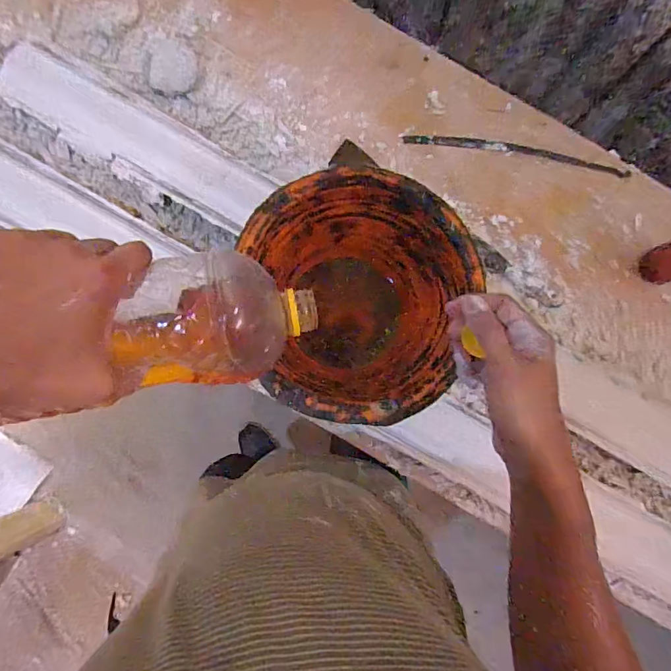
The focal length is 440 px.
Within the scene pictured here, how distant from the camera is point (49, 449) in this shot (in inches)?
55.21

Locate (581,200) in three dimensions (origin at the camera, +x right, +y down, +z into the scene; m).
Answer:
(0.380, -0.209, 0.677)

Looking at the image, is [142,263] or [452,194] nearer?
[142,263]

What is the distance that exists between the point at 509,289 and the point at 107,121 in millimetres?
622

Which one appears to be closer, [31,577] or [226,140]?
[226,140]

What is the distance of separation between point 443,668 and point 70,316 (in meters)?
0.307

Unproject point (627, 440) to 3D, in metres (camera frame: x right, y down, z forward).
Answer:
(0.423, 0.152, 0.635)

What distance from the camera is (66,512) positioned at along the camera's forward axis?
4.597 ft

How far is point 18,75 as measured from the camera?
2.009 ft

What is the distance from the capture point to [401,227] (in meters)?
0.494

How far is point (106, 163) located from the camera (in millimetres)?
617

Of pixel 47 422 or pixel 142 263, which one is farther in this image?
pixel 47 422

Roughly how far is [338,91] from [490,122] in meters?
0.241

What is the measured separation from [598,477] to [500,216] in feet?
1.353

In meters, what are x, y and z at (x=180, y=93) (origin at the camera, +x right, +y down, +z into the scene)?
(-0.230, -0.359, 0.651)

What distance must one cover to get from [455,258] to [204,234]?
0.372 metres

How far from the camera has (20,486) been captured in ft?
4.701

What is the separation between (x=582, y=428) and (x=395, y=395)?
369mm

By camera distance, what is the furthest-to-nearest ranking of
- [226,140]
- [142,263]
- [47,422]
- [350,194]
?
[47,422]
[226,140]
[350,194]
[142,263]

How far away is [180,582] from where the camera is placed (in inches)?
12.77

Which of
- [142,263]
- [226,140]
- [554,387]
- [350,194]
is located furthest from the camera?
[226,140]

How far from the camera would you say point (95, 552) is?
1.474m

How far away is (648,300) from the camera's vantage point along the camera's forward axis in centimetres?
68.6
